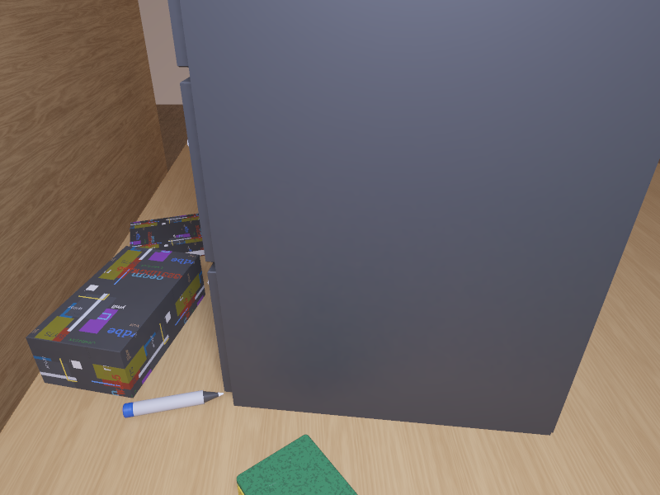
How far back from the lens is the spot at pixel (x=189, y=328) in centimetres?
Answer: 57.1cm.
is the box at (x=119, y=322) closer than 30cm to the camera
(Y/N)
Answer: N.
Do you think the marker at (x=168, y=403) or the spot at pixel (x=44, y=113) is closer to the camera?
Answer: The marker at (x=168, y=403).
Tell me the distance between the camera and the spot at pixel (x=652, y=346). In centimetres, please.
Answer: 55.4cm.
How far is the spot at pixel (x=43, y=324) from where the picture was taken in centimetres?
Answer: 47.8cm.
Tell me the distance between the camera and the spot at pixel (x=210, y=343). In centimetres, please.
Answer: 54.9cm.
Which is at a greater distance from the camera, the spot at pixel (x=507, y=197) or the spot at pixel (x=62, y=347)?
Answer: The spot at pixel (x=62, y=347).
